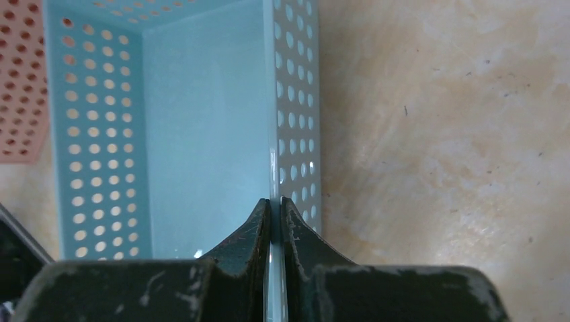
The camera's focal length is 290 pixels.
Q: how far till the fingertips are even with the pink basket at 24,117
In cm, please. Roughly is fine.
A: Something like 18 centimeters.
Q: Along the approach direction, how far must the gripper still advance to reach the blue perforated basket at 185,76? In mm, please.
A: Approx. 138 millimeters.
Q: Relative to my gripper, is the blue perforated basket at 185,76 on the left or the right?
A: That's left.
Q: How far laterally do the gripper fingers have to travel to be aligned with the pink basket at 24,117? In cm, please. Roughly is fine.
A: 30 centimeters left, more or less.
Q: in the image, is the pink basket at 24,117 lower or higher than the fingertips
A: In the image, the pink basket at 24,117 appears higher than the fingertips.
